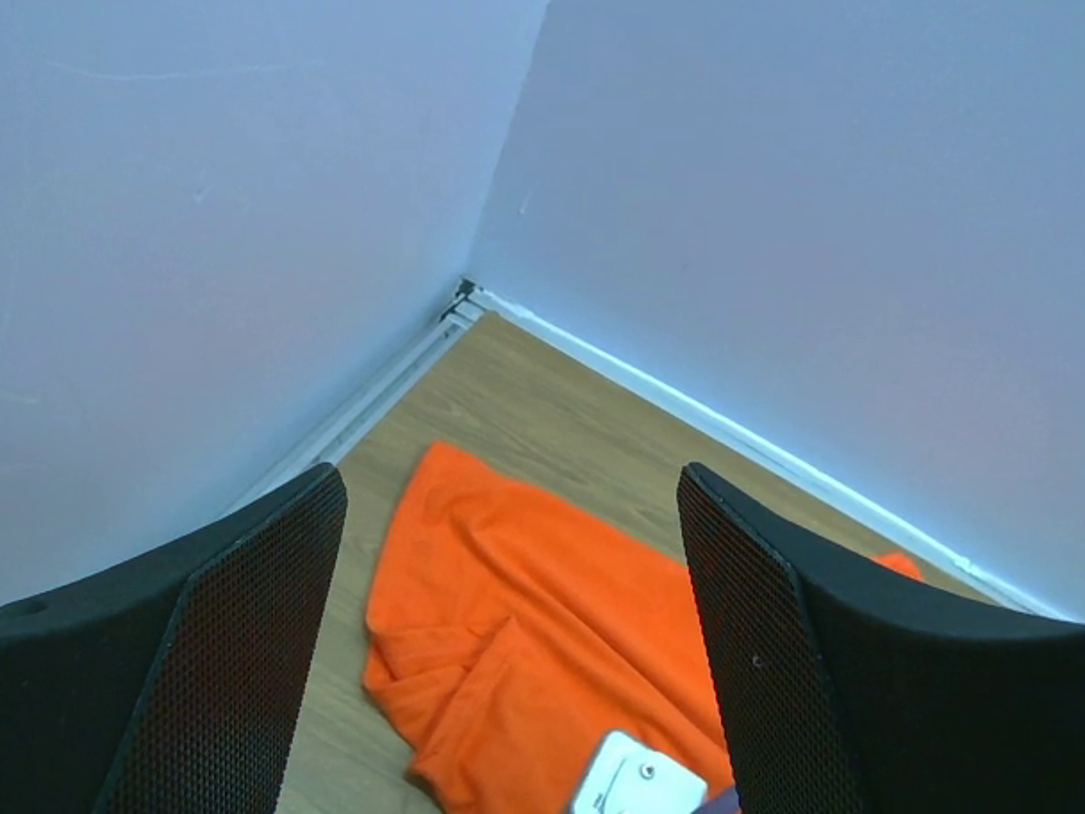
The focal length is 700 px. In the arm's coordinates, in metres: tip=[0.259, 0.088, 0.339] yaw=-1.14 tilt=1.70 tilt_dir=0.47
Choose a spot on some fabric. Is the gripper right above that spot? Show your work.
Fabric: pixel (534, 631)
Spot straight below the gripper: below the image
Error right in the image ≈ 0.119 m
Error up in the image ≈ 0.151 m
Image right, in the arm's axes = (cos(yaw), sin(yaw)) = (cos(-1.14), sin(-1.14)) = (0.418, -0.909)
Image up, in the arm's axes = (-sin(yaw), cos(yaw)) = (0.909, 0.418)
Move = error right × image right + error up × image up = 0.119 × (0.418, -0.909) + 0.151 × (0.909, 0.418) = (0.187, -0.045) m
New position = tip + move = (0.259, 0.088) + (0.187, -0.045) = (0.446, 0.043) m
Length of the move = √(0.187² + (-0.045)²) = 0.192 m
Lined up (within 0.02 m)? 0.192 ≥ 0.02, so no
